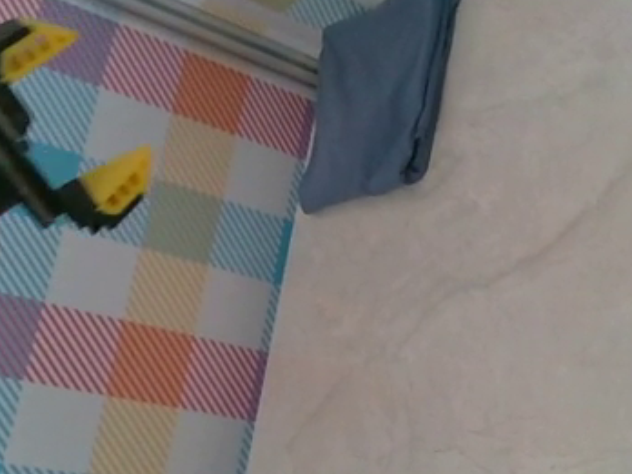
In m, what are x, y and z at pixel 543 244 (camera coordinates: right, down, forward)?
(0.151, 0.005, 0.470)

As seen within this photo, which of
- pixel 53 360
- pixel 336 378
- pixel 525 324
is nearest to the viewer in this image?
pixel 525 324

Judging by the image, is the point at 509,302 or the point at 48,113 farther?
the point at 48,113

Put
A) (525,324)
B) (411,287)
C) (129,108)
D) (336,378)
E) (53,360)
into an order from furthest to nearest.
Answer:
(129,108) > (53,360) > (336,378) > (411,287) > (525,324)

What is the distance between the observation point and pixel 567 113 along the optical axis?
0.486m

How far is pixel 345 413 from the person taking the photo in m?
0.638

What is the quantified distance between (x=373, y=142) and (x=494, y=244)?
8.13 inches

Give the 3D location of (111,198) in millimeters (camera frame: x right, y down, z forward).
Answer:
(-150, -28, 530)

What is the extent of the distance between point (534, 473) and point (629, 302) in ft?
0.384

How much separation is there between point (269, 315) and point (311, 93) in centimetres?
30.9

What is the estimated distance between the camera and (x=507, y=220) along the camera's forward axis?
0.509m

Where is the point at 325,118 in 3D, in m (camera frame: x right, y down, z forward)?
(0.012, -0.129, 0.793)

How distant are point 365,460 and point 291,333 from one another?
0.226m

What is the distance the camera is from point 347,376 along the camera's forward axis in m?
0.653

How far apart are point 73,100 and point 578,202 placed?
0.606 metres

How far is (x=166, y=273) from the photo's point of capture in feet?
2.797

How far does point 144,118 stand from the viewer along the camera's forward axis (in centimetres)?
87.3

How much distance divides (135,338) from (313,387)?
237 millimetres

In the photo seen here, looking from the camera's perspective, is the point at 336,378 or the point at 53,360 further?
the point at 53,360

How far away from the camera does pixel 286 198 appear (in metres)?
0.944

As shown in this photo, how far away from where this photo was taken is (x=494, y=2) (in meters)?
0.605

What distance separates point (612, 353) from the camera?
0.394 metres

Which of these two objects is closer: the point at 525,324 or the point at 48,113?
the point at 525,324
